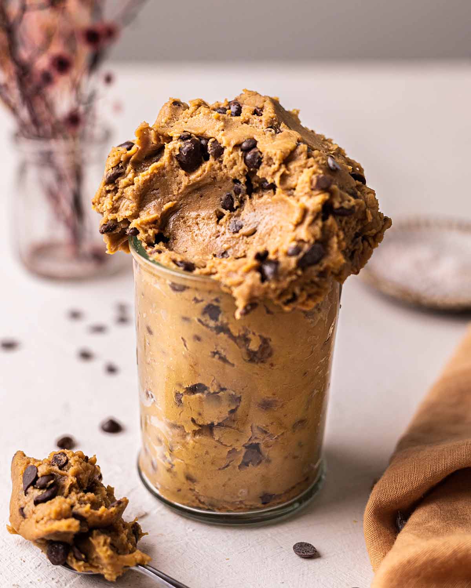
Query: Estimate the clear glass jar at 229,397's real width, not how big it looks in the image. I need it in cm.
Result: 7.6 cm
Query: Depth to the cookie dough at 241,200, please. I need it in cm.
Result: 45.3 cm
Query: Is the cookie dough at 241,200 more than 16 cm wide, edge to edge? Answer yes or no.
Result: no
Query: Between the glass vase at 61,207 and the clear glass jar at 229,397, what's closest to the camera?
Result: the clear glass jar
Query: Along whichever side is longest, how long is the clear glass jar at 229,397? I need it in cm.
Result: 12.0 cm
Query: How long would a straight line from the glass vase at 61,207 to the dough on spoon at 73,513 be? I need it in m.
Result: 0.279 m
